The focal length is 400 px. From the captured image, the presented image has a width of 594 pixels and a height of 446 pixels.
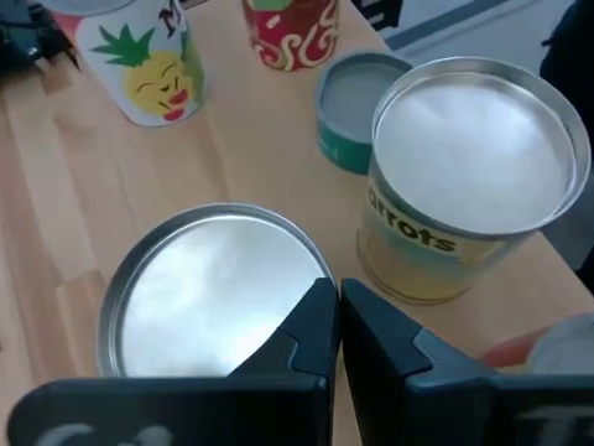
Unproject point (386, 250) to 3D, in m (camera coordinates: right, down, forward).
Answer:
(0.037, 0.012, 0.167)

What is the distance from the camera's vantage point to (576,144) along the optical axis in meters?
0.127

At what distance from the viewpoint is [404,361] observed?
62mm

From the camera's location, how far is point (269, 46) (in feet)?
0.834

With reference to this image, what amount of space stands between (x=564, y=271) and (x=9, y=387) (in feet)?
1.405

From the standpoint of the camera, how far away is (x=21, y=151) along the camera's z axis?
441 mm

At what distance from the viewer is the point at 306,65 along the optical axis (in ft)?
0.870

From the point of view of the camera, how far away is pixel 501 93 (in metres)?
0.138

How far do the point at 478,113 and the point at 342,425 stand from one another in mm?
144

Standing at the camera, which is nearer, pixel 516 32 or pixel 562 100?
pixel 562 100

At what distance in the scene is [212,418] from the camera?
0.118 feet

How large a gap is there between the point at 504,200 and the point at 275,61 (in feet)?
0.624

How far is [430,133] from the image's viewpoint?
13.2 centimetres

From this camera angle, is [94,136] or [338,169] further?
[94,136]

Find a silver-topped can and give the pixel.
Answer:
(214, 291)

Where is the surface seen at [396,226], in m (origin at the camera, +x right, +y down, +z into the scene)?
(0.035, 0.001, 0.141)

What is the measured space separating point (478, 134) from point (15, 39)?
561 millimetres

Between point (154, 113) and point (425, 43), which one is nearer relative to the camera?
point (154, 113)
